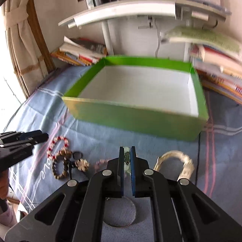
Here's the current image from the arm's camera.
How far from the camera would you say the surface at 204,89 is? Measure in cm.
Estimated at 25.7 centimeters.
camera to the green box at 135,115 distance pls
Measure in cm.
It's roughly 18.1 centimeters from the lens.
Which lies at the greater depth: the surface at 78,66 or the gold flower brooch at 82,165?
My answer is the surface at 78,66.
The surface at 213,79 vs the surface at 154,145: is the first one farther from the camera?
yes
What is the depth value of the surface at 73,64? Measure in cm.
Depth: 49.1 centimeters.
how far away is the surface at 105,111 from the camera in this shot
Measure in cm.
20.0 centimeters from the camera.
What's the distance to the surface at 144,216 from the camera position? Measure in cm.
Depth: 12.6 centimeters.
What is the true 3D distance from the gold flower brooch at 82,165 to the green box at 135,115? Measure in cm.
roughly 12.1 centimeters
